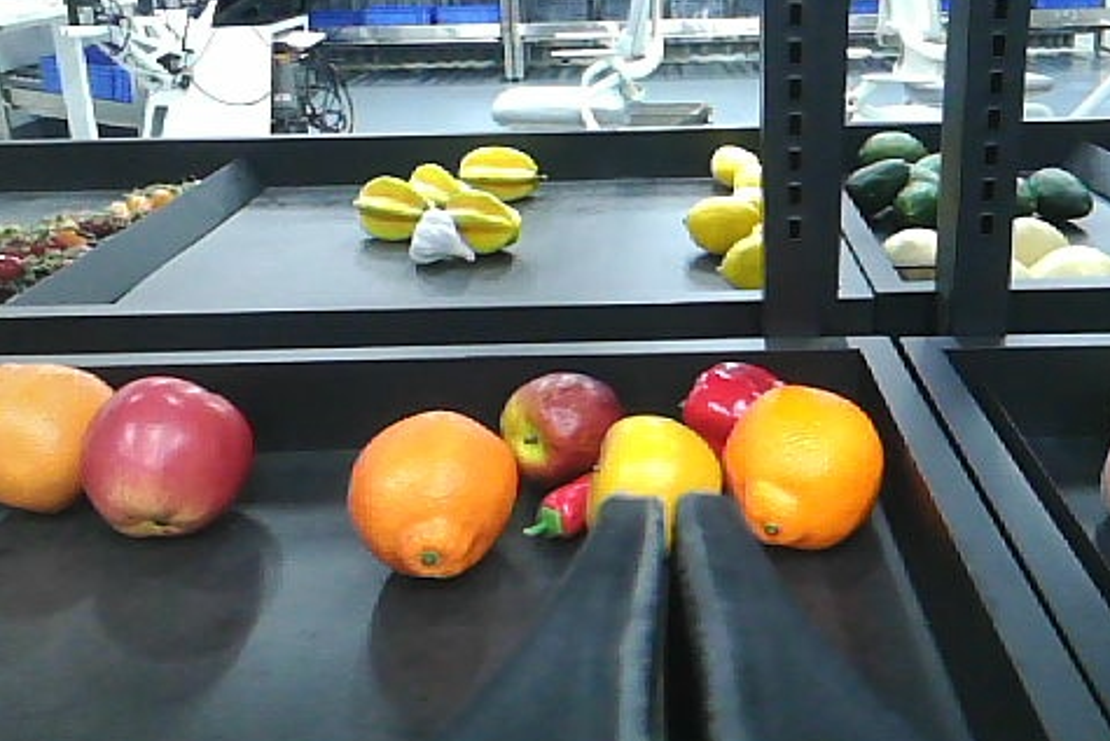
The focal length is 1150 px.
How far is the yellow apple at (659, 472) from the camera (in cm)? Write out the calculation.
Actual span ≈ 7.1 cm
Opposite edges: (597, 467), (720, 478)
Span in the image = √((720 - 597)² + (478 - 467)²) = 123 px
Distance = focal length · actual span / span in the image = 1150 · 7.1 / 123 = 66.4 cm
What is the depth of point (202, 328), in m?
0.911
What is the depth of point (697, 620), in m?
0.092
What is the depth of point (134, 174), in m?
1.593
